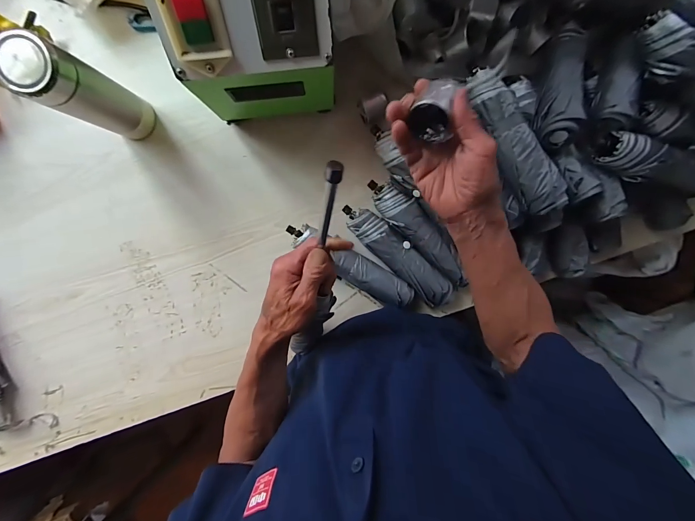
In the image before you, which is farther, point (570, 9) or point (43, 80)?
point (570, 9)

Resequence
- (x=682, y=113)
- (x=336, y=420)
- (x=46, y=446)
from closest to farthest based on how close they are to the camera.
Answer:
(x=336, y=420) < (x=682, y=113) < (x=46, y=446)

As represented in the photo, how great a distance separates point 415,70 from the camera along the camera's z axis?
1.528 feet

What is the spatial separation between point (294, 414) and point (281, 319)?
12.0cm

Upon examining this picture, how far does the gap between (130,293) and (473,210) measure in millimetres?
559

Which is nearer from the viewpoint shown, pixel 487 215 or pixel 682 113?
pixel 487 215

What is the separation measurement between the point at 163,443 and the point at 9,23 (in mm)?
1386

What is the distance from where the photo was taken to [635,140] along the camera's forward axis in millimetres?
388

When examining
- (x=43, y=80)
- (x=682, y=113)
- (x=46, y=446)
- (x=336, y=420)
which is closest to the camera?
(x=336, y=420)

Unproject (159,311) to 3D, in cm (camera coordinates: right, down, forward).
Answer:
(-32.9, 9.0, 53.9)

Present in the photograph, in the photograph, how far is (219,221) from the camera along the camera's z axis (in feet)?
1.712

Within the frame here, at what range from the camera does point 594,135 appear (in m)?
0.422

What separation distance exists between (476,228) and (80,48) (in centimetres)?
64.9

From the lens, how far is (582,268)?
47.9 centimetres

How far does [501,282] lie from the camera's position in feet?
1.130

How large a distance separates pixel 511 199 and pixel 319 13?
12.75 inches

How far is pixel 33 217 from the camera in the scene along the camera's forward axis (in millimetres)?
520

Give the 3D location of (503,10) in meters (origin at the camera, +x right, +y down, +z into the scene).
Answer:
(0.207, -0.331, 0.410)

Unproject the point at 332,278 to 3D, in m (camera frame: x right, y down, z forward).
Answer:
(-0.018, 0.021, 0.360)

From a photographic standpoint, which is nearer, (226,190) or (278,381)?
(278,381)

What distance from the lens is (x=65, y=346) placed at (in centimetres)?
55.0

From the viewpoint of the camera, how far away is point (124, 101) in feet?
1.381

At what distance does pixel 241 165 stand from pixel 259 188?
4.6cm
